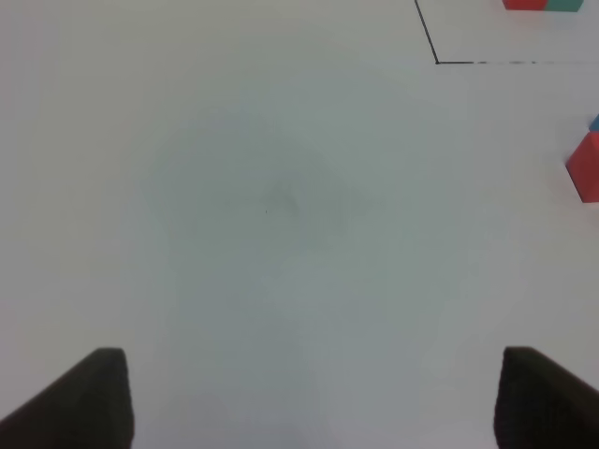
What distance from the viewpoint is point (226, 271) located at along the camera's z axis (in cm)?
39.1

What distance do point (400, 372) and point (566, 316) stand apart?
0.124 m

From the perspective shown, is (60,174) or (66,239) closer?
(66,239)

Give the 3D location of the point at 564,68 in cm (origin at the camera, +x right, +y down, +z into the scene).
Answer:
(24.4, -14.0, 52.6)

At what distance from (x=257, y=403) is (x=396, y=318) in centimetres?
10.6

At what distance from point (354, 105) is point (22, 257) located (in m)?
0.282

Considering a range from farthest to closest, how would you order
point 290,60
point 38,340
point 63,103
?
point 290,60, point 63,103, point 38,340

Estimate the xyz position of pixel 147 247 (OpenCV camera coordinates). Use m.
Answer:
(-0.105, 0.018, 0.398)

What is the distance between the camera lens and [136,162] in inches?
17.28

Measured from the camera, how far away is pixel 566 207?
0.438 metres

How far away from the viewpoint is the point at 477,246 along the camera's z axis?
0.414 m

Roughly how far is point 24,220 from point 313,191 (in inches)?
8.14

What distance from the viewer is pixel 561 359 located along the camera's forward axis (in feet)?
1.213

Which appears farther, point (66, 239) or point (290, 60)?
point (290, 60)

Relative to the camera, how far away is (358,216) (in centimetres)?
42.2

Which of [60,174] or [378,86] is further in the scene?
[378,86]

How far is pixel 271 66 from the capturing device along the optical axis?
1.663ft

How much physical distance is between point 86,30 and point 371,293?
0.353 m

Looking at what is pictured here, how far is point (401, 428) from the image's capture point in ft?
1.112

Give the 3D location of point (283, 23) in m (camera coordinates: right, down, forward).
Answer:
(-0.014, -0.186, 0.540)

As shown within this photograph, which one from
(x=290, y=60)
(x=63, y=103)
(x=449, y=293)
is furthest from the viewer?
(x=290, y=60)

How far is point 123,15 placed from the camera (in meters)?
0.533

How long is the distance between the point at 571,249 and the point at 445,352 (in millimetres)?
132
